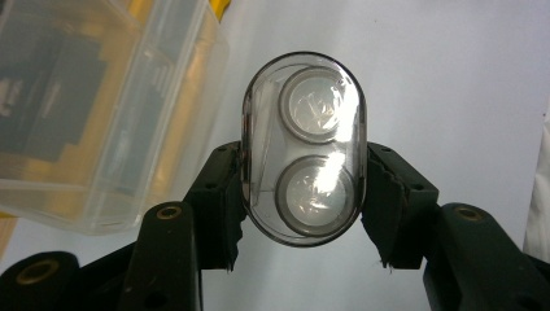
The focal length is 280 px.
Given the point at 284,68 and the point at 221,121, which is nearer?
the point at 284,68

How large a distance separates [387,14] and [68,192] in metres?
0.33

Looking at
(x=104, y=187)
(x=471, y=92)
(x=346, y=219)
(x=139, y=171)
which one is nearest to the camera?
(x=346, y=219)

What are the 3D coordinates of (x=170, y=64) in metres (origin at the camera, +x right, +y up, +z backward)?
(-0.094, 0.083, -0.253)

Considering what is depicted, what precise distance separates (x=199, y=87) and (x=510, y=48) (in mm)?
315

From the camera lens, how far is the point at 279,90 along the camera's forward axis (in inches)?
3.63

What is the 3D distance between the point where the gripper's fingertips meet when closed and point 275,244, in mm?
180

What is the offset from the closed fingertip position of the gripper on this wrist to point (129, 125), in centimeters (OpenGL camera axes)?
(-11.9, 3.1, -9.7)

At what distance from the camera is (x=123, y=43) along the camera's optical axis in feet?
0.62

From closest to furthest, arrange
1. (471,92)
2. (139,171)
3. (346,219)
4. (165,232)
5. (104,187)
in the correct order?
(165,232) < (346,219) < (104,187) < (139,171) < (471,92)

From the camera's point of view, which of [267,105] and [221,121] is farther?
[221,121]

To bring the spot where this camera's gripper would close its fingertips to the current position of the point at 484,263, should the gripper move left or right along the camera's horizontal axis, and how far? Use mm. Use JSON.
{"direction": "right", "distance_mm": 30}

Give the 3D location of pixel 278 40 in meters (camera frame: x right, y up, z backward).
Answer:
(0.003, 0.128, -0.312)

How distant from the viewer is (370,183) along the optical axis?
93 mm

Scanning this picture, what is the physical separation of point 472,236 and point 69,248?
1.215ft

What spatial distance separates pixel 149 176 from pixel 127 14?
0.14 metres

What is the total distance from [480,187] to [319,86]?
0.813 ft

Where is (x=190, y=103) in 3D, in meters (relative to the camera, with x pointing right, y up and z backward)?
(-0.088, 0.055, -0.291)

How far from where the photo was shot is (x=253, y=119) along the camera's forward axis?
92mm

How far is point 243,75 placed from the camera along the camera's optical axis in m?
0.31

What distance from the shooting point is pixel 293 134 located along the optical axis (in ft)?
0.30

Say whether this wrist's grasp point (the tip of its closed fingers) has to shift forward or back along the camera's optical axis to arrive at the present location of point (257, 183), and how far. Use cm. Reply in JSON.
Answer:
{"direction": "back", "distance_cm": 2.1}

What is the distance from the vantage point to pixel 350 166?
0.09 metres

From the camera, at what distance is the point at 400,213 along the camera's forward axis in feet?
0.24

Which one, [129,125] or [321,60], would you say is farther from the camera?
[129,125]

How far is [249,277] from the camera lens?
27.2cm

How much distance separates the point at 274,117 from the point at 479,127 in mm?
263
